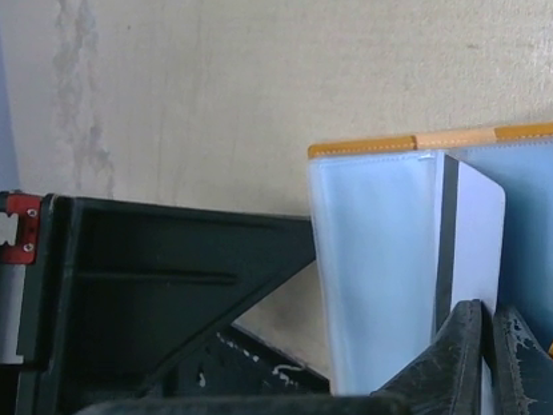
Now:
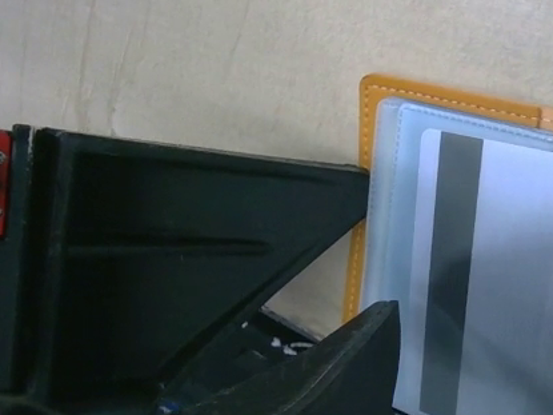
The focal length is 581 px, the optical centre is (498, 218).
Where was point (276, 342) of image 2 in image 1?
[275, 371]
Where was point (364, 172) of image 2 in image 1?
[308, 219]
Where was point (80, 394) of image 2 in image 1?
[87, 380]
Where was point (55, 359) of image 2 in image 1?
[65, 351]
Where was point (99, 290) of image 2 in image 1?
[97, 307]
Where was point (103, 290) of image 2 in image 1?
[100, 307]
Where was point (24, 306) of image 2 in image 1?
[43, 312]
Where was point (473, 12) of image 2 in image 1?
[354, 93]
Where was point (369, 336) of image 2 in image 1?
on the gripper
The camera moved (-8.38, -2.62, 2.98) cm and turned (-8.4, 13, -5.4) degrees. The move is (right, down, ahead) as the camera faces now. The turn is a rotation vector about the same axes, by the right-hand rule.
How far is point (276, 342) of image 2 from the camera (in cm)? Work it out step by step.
In image 1: (275, 371)
Lens distortion: small
Corrected for the turn = (275, 371) rotated by (8.4, -13, 5.4) degrees = (104, 266)
Shift in x = 104 - 276 = -172 px
Pixels from centre = 104 - 498 = -394 px
Depth = (focal length * move right - pixels from centre * move ahead) / shift = (581 * (-8.38) - (-394) * 2.98) / (-172) = (-4868.78 - (-1174.12)) / (-172) = -3694.66 / (-172) = 21.5 cm
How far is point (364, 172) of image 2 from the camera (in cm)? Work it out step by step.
In image 1: (308, 219)
Lens distortion: small
Corrected for the turn = (308, 219) rotated by (8.4, -13, 5.4) degrees = (149, 101)
Shift in x = 149 - 364 = -215 px
Pixels from centre = 149 - 498 = -349 px
Depth = (focal length * move right - pixels from centre * move ahead) / shift = (581 * (-8.38) - (-349) * 2.98) / (-215) = (-4868.78 - (-1040.02)) / (-215) = -3828.76 / (-215) = 17.8 cm
